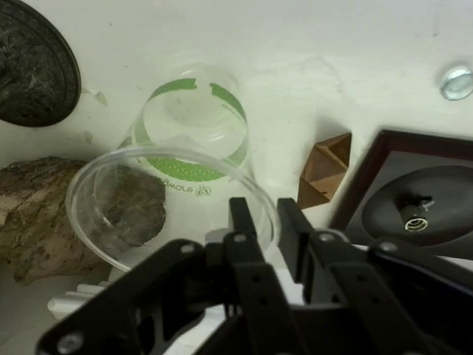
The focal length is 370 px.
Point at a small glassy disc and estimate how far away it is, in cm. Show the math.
Position in the image: (458, 83)
Edges: (444, 77), (472, 91)
Size in the image = √((472 − 444)² + (91 − 77)²) = 31 px
Actual size ≈ 1.8 cm
Distance = focal length × actual size ÷ size in the image = 370 × 1.8 ÷ 31 = 21.5 cm
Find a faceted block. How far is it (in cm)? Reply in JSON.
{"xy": [327, 165], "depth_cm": 24.6}
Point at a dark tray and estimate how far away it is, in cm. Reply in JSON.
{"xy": [451, 148], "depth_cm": 23.6}
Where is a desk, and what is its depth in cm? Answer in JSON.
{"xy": [375, 47], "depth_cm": 20.3}
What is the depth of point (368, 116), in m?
0.23
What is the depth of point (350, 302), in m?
0.09
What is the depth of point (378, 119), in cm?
23.4
